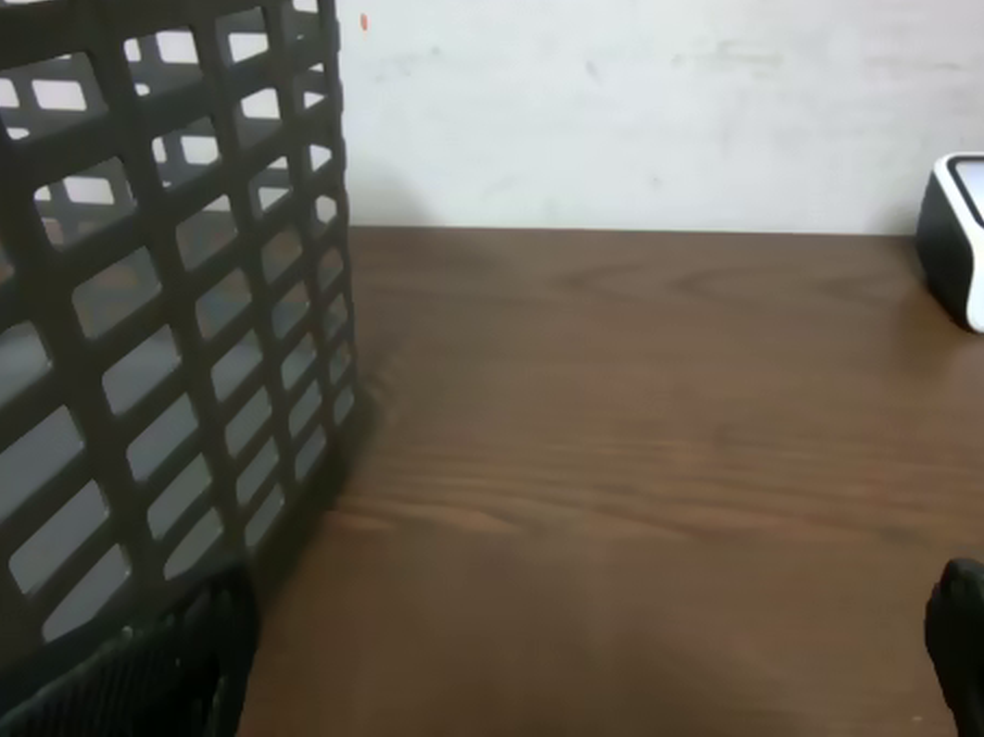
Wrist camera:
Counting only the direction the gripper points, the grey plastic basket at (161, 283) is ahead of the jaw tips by 10 centimetres.
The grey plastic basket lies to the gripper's left.
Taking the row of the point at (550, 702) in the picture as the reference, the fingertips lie above it.
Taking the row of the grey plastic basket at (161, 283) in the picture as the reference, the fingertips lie below it.
